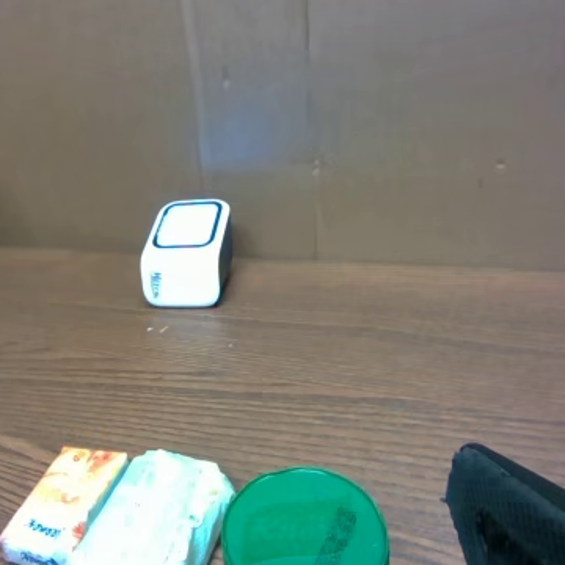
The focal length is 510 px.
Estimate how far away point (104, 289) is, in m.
0.646
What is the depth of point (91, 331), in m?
0.545
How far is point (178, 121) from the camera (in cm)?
63.9
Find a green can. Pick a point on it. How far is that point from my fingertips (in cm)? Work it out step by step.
Where the fingertips would meet: at (205, 467), depth ~ 9.5 cm
Green can: at (303, 518), depth ~ 20.5 cm
Forward = object depth - fingertip depth = 20.5 - 9.5 = 11.0 cm
Right of the fingertips ~ 3.9 cm
Down from the fingertips ~ 6.2 cm
Straight-line distance = sqrt(forward**2 + right**2 + down**2) = sqrt(11.0**2 + 3.9**2 + 6.2**2) = 13.2 cm
